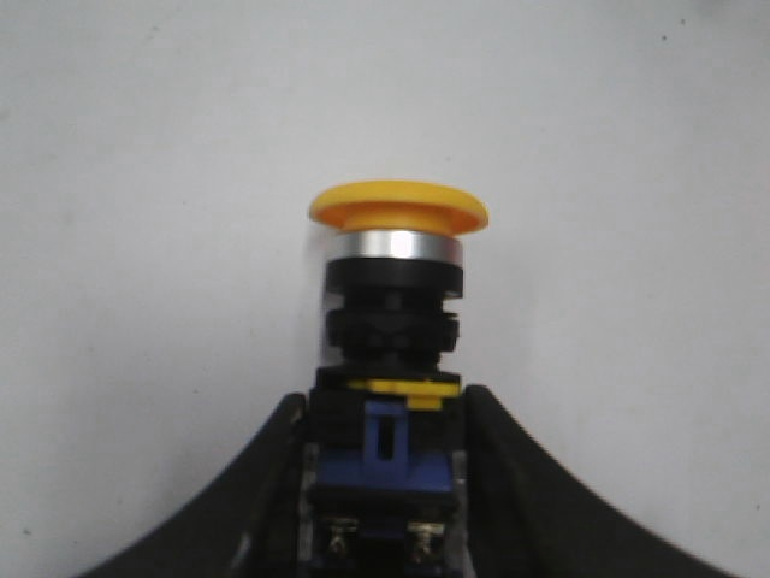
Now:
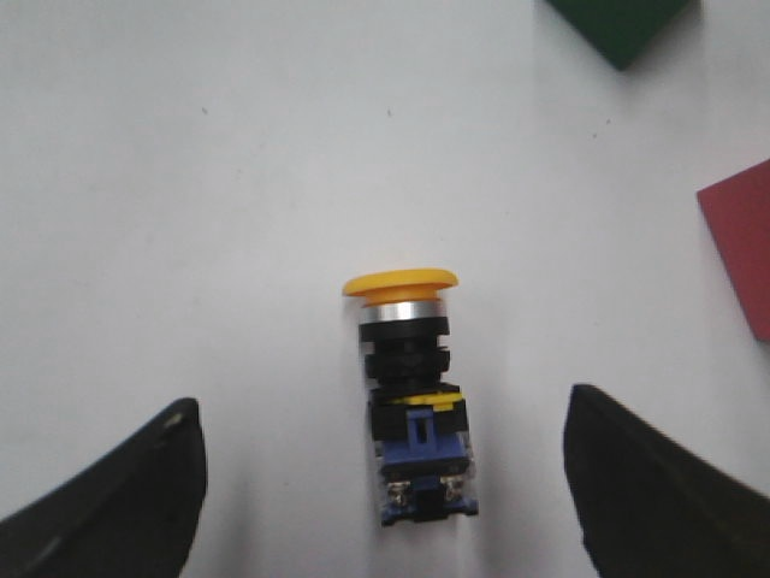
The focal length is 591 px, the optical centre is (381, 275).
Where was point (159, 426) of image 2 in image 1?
on the gripper
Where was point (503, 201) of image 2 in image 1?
[545, 115]
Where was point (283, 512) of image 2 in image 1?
hidden
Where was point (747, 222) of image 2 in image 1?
out of view
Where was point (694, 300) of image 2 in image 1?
out of view
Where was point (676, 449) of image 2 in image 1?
on the gripper
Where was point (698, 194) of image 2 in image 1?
out of view
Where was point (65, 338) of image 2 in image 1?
out of view
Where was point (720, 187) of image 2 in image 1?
out of view
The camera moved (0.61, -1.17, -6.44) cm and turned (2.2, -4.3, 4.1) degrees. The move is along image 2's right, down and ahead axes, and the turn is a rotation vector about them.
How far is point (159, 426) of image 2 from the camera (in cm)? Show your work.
Match in image 1: it moves with the camera, so can't triangulate
Estimated depth ~ 9.9 cm
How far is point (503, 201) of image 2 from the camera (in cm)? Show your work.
Match in image 1: (545, 115)
Lens distortion: small
Without the rotation = (545, 115) rotated by (-2.2, 4.3, -4.1) degrees = (581, 123)
Parallax in x = 581 - 503 = 78 px
Pixels from centre = 581 - 381 = 200 px
Depth = (focal length * move right - pixels from centre * move ahead) / parallax = (591 * 0.61 - 200 * (-6.44)) / 78 = (360.51 - (-1288)) / 78 = 1648.51 / 78 = 21.1 cm
